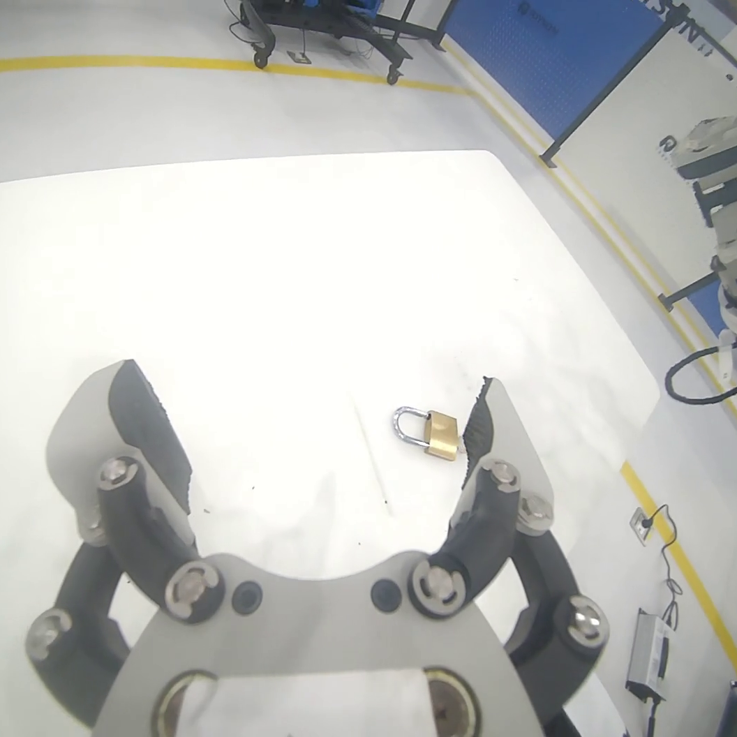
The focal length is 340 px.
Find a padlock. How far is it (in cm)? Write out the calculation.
Pixel: (440, 441)
Opposite edges: (421, 446), (433, 410)
Apparent span = sqrt((433 - 421)^2 + (446 - 410)^2) = 38 px
Physical span: about 4.1 cm
Distance = focal length * physical span / apparent span = 340 * 4.1 / 38 = 36.7 cm
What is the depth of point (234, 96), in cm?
147.4
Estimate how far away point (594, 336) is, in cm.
56.8
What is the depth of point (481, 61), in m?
2.67
